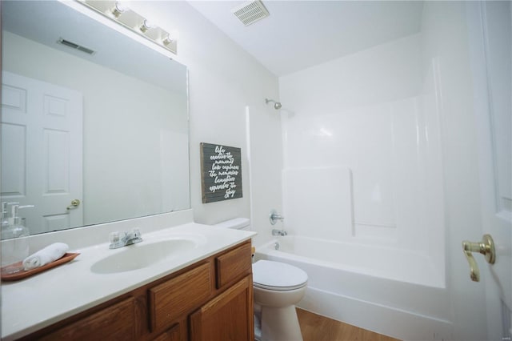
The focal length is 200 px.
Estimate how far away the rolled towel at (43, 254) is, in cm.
68.4
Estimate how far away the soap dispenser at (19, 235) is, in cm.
70.9
